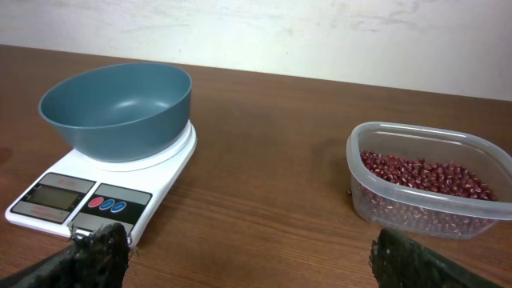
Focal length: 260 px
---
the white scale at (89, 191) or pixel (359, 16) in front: the white scale at (89, 191)
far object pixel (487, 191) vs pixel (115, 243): pixel (487, 191)
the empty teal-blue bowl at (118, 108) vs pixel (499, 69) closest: the empty teal-blue bowl at (118, 108)
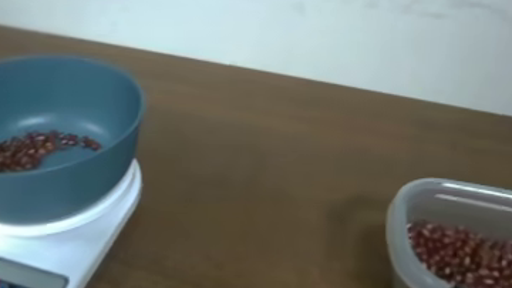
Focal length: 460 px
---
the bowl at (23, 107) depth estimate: 0.402 m
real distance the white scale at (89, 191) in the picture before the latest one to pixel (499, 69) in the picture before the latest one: 0.725 m
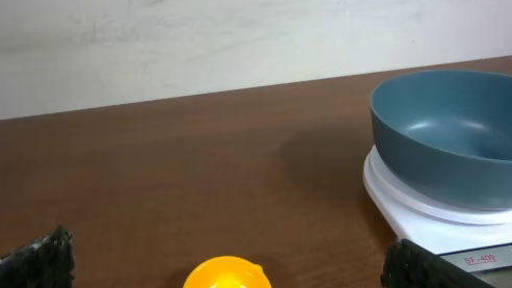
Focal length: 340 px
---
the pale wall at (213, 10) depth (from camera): 0.549 m
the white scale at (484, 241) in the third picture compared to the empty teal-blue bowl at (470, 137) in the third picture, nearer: the white scale
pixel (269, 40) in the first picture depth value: 0.574 m
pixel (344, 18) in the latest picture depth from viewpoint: 0.592 m
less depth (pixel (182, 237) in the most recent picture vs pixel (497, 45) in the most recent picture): pixel (182, 237) in the most recent picture
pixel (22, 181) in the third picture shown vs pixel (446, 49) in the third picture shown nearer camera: pixel (22, 181) in the third picture shown
